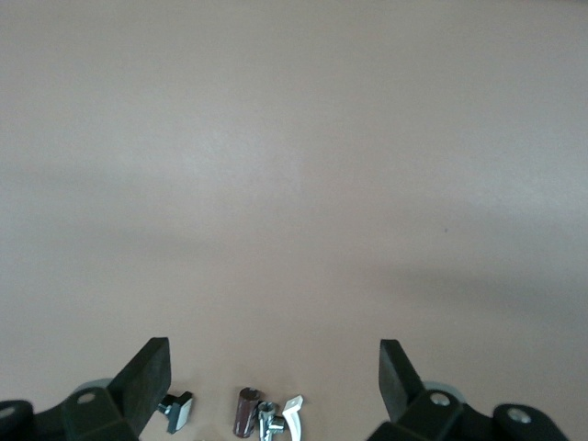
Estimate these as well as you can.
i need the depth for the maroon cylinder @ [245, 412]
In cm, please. Close to 49.9 centimetres.
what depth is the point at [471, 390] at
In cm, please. Somewhere near 47.4 centimetres.
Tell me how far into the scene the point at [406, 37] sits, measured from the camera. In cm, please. 43.9 centimetres.
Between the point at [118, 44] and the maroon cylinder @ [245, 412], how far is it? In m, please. Somewhere around 0.546 metres.
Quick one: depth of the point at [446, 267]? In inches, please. 18.2 inches from the camera.
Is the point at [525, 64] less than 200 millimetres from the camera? No.
